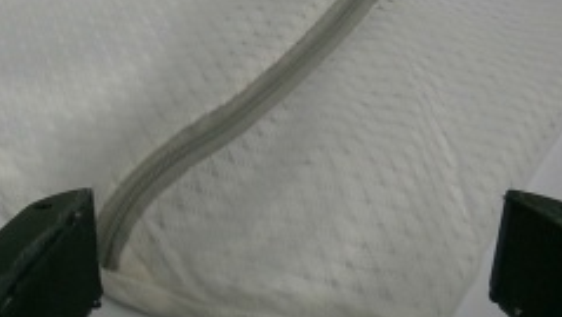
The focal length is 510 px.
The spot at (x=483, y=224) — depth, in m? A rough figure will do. About 0.16 m.
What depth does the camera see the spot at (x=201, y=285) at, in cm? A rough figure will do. About 13 cm.
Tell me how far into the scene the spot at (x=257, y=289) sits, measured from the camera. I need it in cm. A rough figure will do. About 14 cm.
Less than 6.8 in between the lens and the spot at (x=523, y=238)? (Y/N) Y.
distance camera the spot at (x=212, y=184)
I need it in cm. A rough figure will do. About 15 cm.
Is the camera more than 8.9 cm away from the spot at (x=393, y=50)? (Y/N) Y.
